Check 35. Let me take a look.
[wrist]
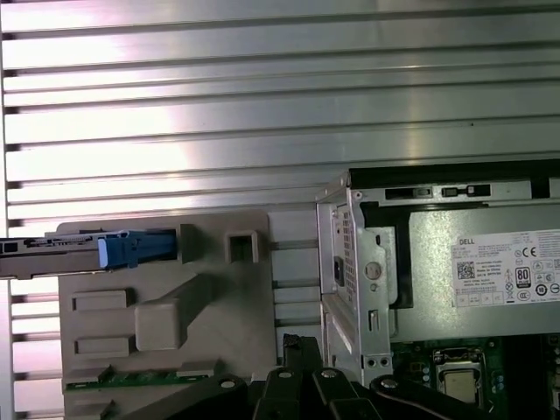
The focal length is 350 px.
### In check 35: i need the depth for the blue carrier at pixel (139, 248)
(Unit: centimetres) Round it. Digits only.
24

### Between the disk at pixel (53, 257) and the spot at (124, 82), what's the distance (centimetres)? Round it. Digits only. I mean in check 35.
23

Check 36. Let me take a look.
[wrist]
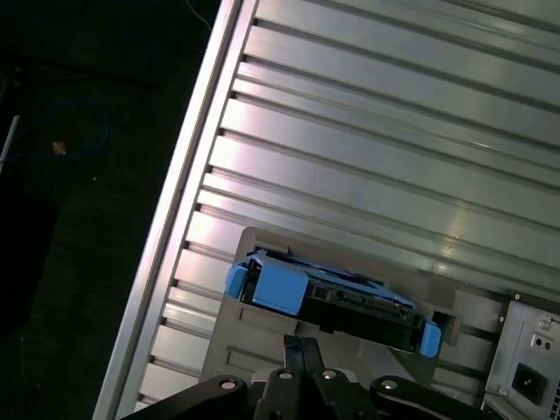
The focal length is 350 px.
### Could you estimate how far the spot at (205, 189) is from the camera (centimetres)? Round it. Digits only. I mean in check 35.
36

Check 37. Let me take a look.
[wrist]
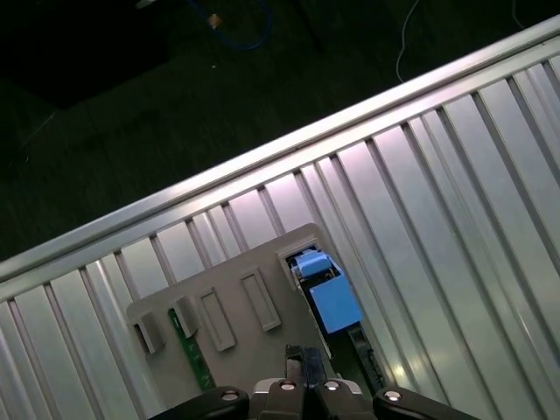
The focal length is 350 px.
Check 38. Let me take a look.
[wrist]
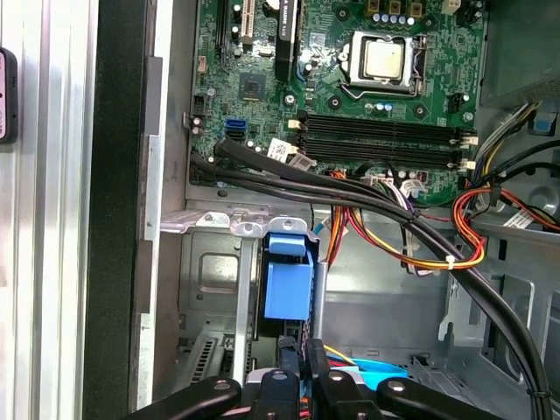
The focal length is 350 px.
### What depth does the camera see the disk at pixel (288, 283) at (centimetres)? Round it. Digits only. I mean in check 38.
16

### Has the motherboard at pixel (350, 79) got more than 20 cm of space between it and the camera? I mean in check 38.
Yes

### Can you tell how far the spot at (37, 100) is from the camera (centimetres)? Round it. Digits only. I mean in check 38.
30

